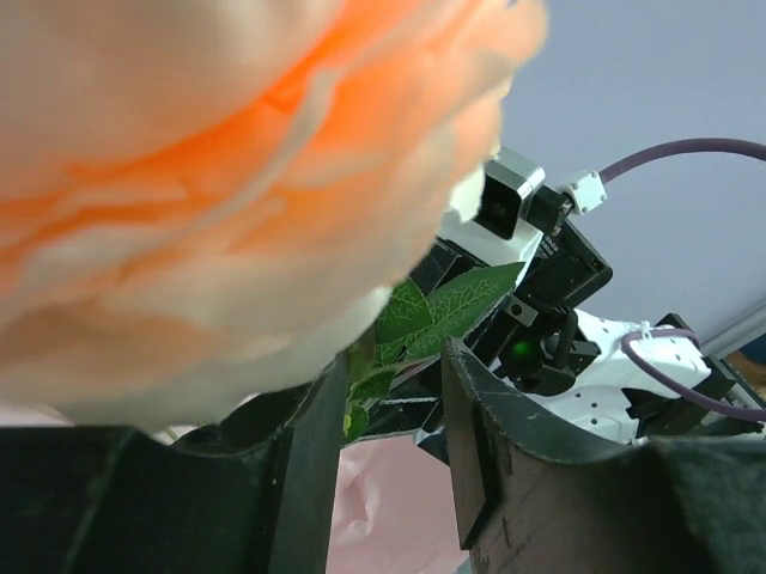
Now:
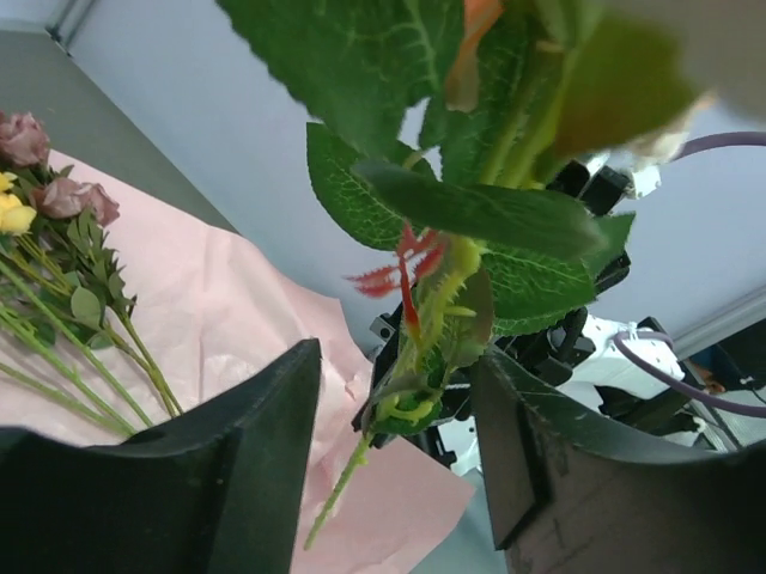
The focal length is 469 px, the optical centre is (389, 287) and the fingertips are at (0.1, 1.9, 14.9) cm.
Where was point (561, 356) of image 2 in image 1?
[558, 363]
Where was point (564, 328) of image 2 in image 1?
[558, 334]
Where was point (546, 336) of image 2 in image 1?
[539, 344]
